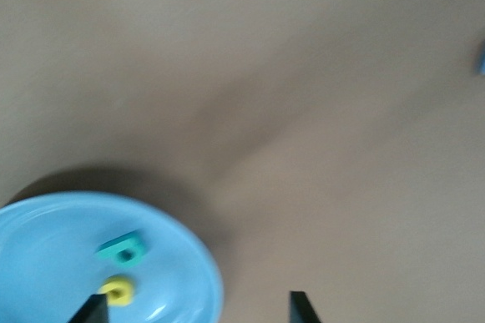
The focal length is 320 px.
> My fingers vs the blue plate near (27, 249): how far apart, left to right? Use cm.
left by 13.3 centimetres
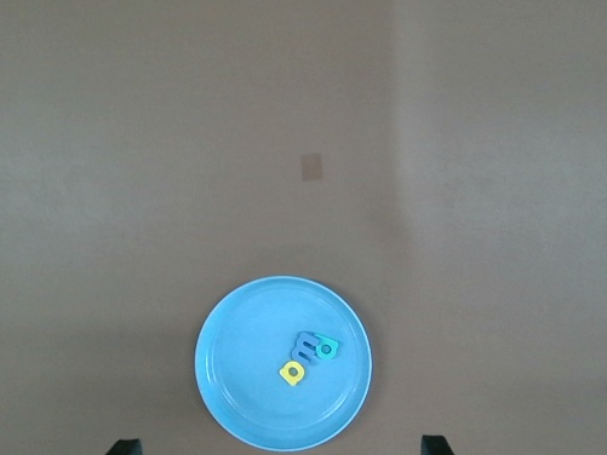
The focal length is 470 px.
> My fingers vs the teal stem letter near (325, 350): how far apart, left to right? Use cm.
right by 2.3 centimetres
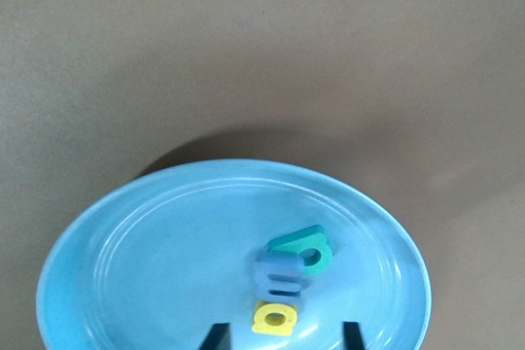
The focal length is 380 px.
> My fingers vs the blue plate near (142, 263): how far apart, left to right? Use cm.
left by 7.6 centimetres
